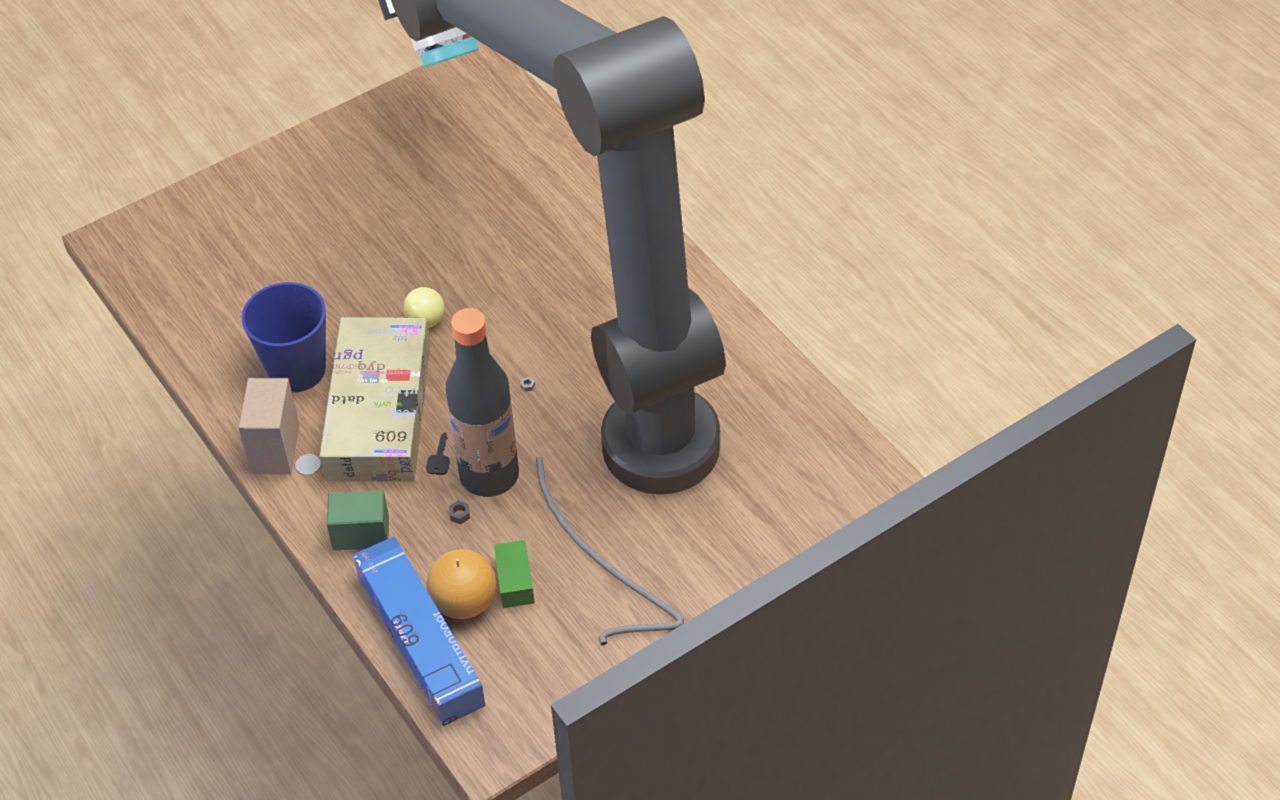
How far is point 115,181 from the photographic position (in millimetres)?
3306

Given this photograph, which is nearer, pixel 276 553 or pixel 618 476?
pixel 618 476

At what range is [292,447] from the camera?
2132mm

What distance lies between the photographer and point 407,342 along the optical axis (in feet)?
7.143

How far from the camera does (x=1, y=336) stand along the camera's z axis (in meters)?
3.115

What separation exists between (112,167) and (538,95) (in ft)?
3.662

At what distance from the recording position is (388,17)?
219.3 centimetres

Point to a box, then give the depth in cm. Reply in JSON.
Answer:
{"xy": [376, 400], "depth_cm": 213.1}

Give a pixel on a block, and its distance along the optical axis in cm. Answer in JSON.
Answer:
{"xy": [514, 574], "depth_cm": 201.6}

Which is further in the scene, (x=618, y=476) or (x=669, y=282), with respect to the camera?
(x=618, y=476)

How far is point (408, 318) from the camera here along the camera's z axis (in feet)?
7.210

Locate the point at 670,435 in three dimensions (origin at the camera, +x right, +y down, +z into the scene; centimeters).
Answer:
(2.9, 3.4, 206.6)

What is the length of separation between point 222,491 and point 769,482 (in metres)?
1.080

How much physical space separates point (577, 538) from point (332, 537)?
0.771 feet

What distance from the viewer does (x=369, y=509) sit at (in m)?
2.043

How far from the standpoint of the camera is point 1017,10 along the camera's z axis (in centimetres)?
349.4

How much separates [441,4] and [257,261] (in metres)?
0.461

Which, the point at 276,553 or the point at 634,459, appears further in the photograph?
the point at 276,553

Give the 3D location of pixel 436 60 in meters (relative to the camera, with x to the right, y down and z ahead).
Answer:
(-0.215, -0.358, 2.258)
